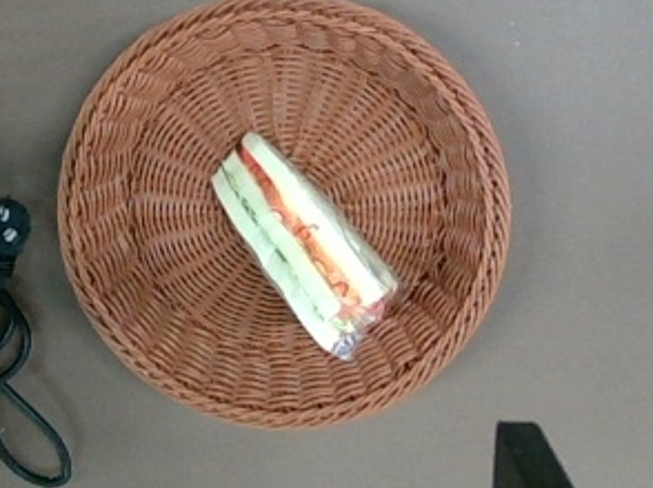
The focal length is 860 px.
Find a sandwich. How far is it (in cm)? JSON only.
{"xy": [303, 242], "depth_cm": 52.2}
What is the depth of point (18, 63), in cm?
59.4
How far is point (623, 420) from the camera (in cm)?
64.0
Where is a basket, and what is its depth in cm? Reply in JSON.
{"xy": [143, 280], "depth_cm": 60.5}
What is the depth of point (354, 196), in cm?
59.1
